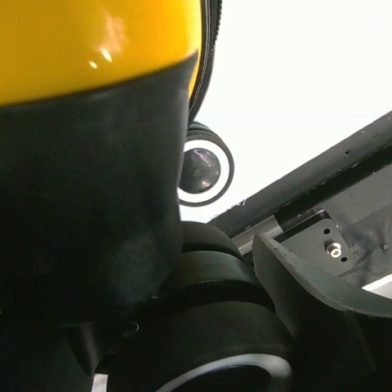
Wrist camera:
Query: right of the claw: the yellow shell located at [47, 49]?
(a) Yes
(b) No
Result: (b)
